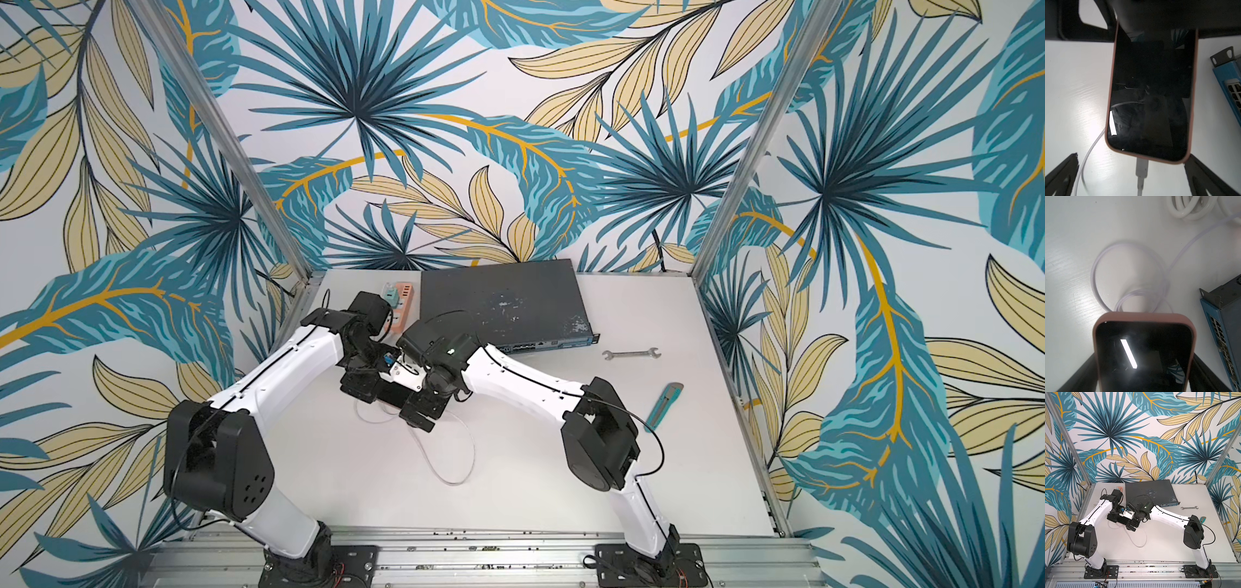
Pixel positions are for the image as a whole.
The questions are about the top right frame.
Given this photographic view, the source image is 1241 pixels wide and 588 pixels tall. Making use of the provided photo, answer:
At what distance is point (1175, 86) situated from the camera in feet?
0.31

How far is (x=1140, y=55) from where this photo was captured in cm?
9.9

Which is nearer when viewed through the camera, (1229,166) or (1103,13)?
(1103,13)

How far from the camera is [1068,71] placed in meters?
0.20

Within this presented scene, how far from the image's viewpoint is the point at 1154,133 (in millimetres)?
94

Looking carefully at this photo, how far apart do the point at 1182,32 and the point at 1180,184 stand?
9.10 inches

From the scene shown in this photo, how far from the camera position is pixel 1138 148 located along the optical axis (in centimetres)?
9.5

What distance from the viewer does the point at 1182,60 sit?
0.313ft

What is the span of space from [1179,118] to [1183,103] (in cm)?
1.2

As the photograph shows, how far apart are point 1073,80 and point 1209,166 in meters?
0.29

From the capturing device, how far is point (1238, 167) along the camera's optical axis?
21.8 cm

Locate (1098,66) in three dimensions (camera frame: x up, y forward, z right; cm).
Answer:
(5.7, 20.6, -8.8)

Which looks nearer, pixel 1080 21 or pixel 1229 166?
pixel 1080 21

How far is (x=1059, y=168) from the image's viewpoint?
70 mm

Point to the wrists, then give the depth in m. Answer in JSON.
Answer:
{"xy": [1058, 176], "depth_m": 0.066}

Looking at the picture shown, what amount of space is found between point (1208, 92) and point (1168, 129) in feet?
0.53

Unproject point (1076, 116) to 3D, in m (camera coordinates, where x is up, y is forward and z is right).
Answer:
(-0.033, 0.202, -0.131)
